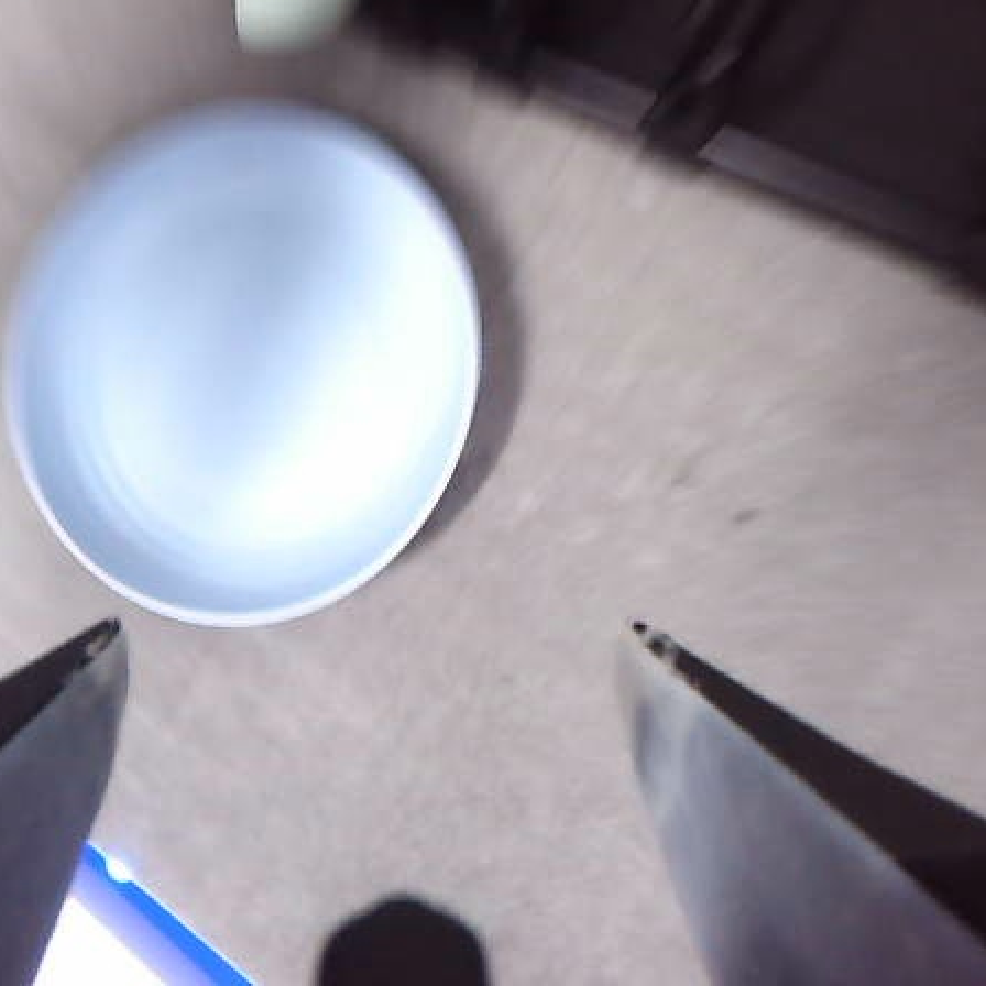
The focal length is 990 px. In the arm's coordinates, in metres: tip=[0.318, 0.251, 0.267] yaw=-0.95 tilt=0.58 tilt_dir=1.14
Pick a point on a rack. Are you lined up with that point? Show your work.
Rack: at (813, 62)
Where the gripper would land: (597, 619)
Error right in the picture ≈ 0.076 m
Error up in the picture ≈ 0.193 m
Picture right, in the arm's axes = (cos(yaw), sin(yaw)) = (cos(-0.95), sin(-0.95)) = (0.582, -0.813)
Picture up, in the arm's axes = (-sin(yaw), cos(yaw)) = (0.813, 0.582)
Move = error right × picture right + error up × picture up = 0.076 × (0.582, -0.813) + 0.193 × (0.813, 0.582) = (0.201, 0.051) m
Goal = tip + move = (0.318, 0.251) + (0.201, 0.051) = (0.519, 0.302) m
Distance to move = √(0.201² + 0.051²) = 0.207 m
Lined up (within 0.02 m)? 0.207 ≥ 0.02, so no
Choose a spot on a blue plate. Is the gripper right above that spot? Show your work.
Blue plate: at (245, 359)
Where the gripper would land: (597, 619)
Error right in the picture ≈ -0.139 m
Error up in the picture ≈ 0.102 m
Picture right, in the arm's axes = (cos(yaw), sin(yaw)) = (cos(-0.95), sin(-0.95)) = (0.582, -0.813)
Picture up, in the arm's axes = (-sin(yaw), cos(yaw)) = (0.813, 0.582)
Move = error right × picture right + error up × picture up = -0.139 × (0.582, -0.813) + 0.102 × (0.813, 0.582) = (0.002, 0.172) m
Goal = tip + move = (0.318, 0.251) + (0.002, 0.172) = (0.320, 0.423) m
Distance to move = √(0.002² + 0.172²) = 0.172 m
Lined up (within 0.02 m)? 0.172 ≥ 0.02, so no
